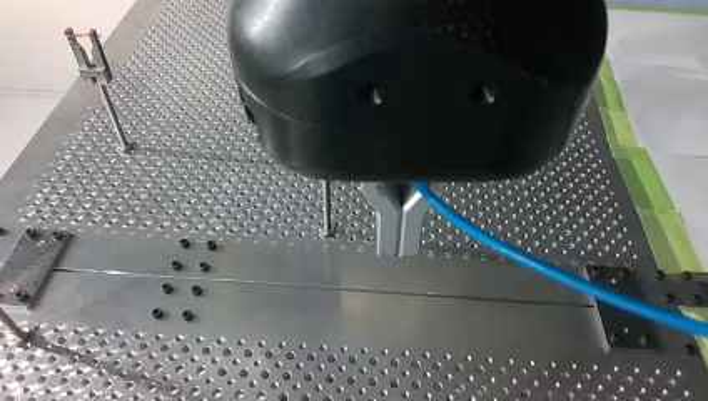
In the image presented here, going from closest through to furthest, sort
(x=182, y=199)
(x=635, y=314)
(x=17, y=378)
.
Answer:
(x=17, y=378) → (x=635, y=314) → (x=182, y=199)

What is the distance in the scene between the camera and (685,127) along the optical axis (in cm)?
74.8

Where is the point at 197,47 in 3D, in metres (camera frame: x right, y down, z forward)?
(-0.271, -0.282, 0.852)

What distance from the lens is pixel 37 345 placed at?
0.49 m

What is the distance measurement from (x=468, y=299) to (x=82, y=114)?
59.1cm

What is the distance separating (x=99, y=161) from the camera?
0.66 metres

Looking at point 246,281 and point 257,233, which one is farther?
point 257,233

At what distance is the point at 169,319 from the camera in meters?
0.51

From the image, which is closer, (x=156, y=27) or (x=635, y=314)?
(x=635, y=314)

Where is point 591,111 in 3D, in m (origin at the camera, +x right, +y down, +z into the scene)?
(0.348, -0.157, 0.763)

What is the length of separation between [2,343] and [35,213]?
0.566 feet

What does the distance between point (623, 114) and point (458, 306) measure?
44.6 centimetres

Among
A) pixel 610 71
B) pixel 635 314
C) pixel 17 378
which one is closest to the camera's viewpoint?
pixel 17 378

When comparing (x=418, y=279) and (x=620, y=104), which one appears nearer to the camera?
(x=418, y=279)

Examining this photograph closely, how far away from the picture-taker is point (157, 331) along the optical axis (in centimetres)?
50.2

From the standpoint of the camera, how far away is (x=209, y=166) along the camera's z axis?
66.3 centimetres

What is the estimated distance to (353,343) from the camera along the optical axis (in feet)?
1.64

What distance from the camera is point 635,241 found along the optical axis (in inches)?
23.57

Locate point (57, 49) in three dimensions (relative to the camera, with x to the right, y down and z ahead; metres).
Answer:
(-1.016, -0.562, 1.710)

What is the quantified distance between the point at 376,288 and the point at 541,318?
173 millimetres

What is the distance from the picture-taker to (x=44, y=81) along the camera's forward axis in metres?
1.81

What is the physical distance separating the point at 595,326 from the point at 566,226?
0.443ft

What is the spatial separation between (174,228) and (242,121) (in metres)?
0.21
